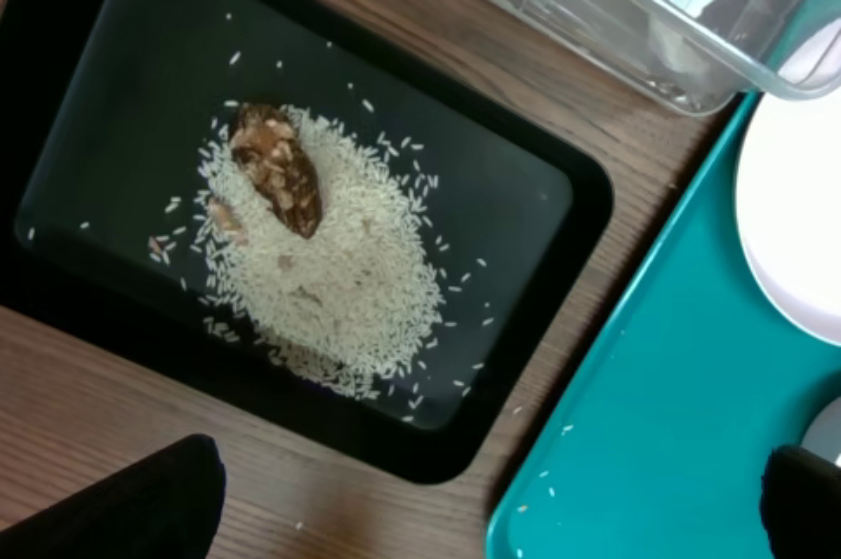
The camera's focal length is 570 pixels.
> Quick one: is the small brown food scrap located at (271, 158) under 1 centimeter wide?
no
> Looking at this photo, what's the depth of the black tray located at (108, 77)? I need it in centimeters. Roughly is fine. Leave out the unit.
27
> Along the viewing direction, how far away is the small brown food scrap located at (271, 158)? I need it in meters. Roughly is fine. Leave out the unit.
0.26
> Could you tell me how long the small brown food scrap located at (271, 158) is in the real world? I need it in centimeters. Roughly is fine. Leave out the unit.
7
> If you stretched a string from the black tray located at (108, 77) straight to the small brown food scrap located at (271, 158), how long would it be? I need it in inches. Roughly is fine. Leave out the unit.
4
